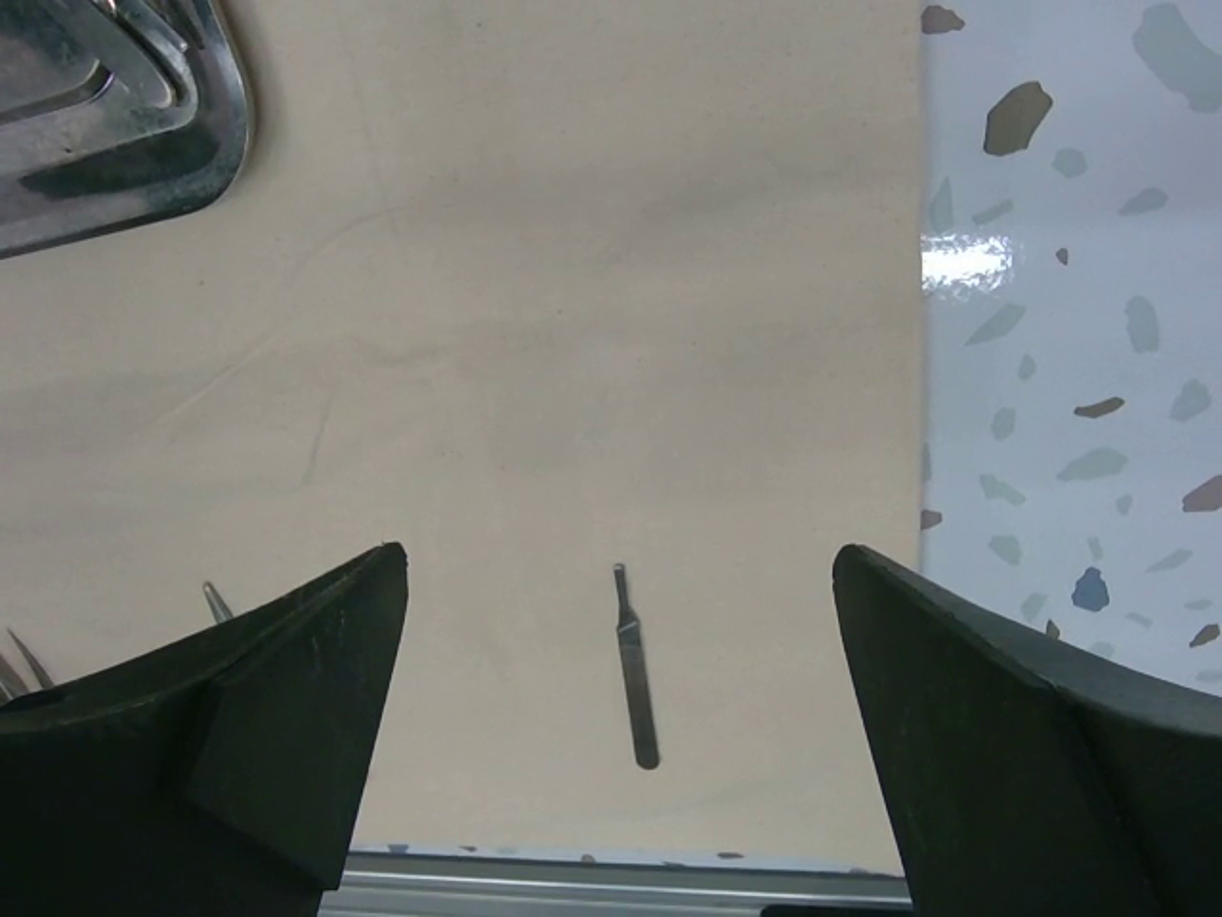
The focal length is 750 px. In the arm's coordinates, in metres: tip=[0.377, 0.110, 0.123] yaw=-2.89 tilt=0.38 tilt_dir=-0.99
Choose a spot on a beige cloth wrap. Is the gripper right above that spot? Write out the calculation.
Beige cloth wrap: pixel (573, 287)
Spot straight below the gripper: (667, 358)
Offset right in the image ~ -0.030 m
Offset up in the image ~ 0.023 m
Image right, in the arm's axes = (cos(yaw), sin(yaw)) = (cos(-2.89), sin(-2.89)) = (-0.969, -0.249)
Image up, in the arm's axes = (-sin(yaw), cos(yaw)) = (0.249, -0.969)
Move = offset right * image right + offset up * image up = -0.030 * (-0.969, -0.249) + 0.023 * (0.249, -0.969) = (0.035, -0.015) m
New position = tip + move = (0.377, 0.110) + (0.035, -0.015) = (0.412, 0.095) m
Distance to move = sqrt(0.035**2 + (-0.015)**2) = 0.038 m
Lined up (within 0.02 m)? 0.038 >= 0.02, so no
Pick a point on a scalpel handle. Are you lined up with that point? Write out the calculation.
Scalpel handle: pixel (636, 688)
Spot straight below the gripper: (667, 358)
Offset right in the image ~ -0.010 m
Offset up in the image ~ -0.157 m
Image right, in the arm's axes = (cos(yaw), sin(yaw)) = (cos(-2.89), sin(-2.89)) = (-0.969, -0.249)
Image up, in the arm's axes = (-sin(yaw), cos(yaw)) = (0.249, -0.969)
Move = offset right * image right + offset up * image up = -0.010 * (-0.969, -0.249) + (-0.157) * (0.249, -0.969) = (-0.029, 0.155) m
New position = tip + move = (0.377, 0.110) + (-0.029, 0.155) = (0.348, 0.265) m
Distance to move = sqrt((-0.029)**2 + 0.155**2) = 0.158 m
Lined up (within 0.02 m)? 0.158 >= 0.02, so no
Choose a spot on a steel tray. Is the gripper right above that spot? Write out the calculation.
Steel tray: pixel (115, 134)
Spot straight below the gripper: (667, 358)
Offset right in the image ~ -0.169 m
Offset up in the image ~ 0.068 m
Image right, in the arm's axes = (cos(yaw), sin(yaw)) = (cos(-2.89), sin(-2.89)) = (-0.969, -0.249)
Image up, in the arm's axes = (-sin(yaw), cos(yaw)) = (0.249, -0.969)
Move = offset right * image right + offset up * image up = -0.169 * (-0.969, -0.249) + 0.068 * (0.249, -0.969) = (0.181, -0.024) m
New position = tip + move = (0.377, 0.110) + (0.181, -0.024) = (0.558, 0.086) m
Distance to move = sqrt(0.181**2 + (-0.024)**2) = 0.183 m
Lined up (within 0.02 m)? 0.183 >= 0.02, so no
